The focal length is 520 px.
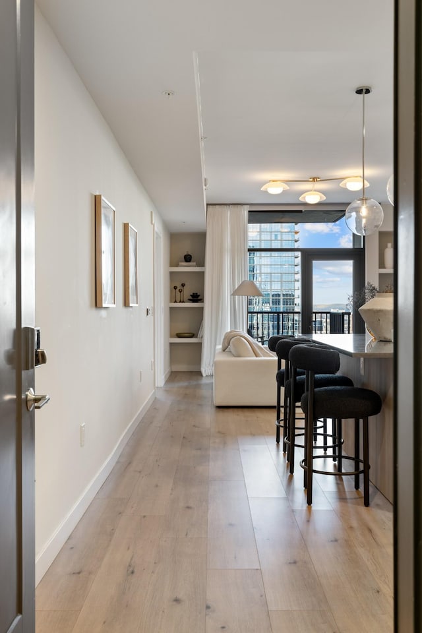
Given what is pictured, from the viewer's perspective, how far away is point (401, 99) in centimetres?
83

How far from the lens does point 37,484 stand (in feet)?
7.04

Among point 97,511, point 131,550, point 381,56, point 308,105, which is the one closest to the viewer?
point 131,550

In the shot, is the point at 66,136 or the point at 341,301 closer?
the point at 66,136

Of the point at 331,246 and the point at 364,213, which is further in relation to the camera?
the point at 331,246

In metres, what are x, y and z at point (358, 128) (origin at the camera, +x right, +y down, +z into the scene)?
(1.40, -1.79, 4.91)

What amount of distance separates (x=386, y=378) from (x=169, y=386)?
4631mm

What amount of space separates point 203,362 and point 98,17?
21.4 ft

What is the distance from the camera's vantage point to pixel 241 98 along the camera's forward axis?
4.21m

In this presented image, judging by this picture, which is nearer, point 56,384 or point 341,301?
point 56,384

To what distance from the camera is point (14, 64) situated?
1230 millimetres

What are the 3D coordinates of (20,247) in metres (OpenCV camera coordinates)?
(-0.47, -0.17, 1.28)

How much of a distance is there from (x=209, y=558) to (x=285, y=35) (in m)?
2.49

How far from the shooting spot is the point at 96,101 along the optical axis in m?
3.23

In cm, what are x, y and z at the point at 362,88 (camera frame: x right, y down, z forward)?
(117, -177, 400)

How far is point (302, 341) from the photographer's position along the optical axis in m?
4.12

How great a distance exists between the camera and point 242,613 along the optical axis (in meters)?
1.88

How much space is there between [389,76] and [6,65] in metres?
3.34

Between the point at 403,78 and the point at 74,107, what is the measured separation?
2325 mm

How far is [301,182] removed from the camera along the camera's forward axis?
6945mm

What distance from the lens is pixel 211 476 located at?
11.3 ft

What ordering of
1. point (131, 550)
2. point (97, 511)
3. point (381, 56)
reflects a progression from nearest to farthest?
point (131, 550) < point (97, 511) < point (381, 56)

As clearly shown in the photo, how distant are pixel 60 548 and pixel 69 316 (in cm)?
111
